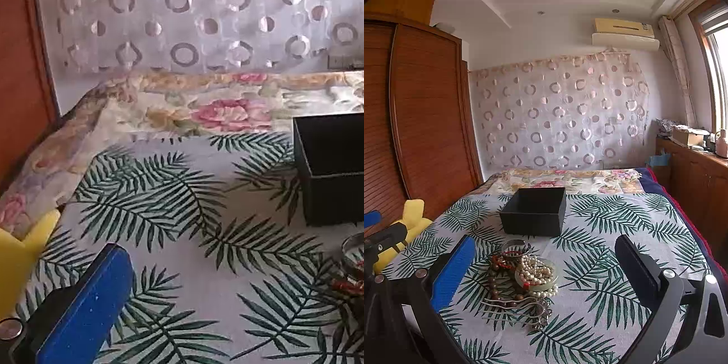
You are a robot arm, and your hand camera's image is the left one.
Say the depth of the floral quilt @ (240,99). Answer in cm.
135.9 centimeters.
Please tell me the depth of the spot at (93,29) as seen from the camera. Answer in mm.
2151 millimeters.
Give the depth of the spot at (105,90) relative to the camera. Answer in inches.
57.0 inches.
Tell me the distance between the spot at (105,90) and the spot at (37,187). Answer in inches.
25.3 inches.
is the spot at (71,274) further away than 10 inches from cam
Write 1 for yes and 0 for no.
1
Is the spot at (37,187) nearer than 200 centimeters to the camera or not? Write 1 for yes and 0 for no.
1
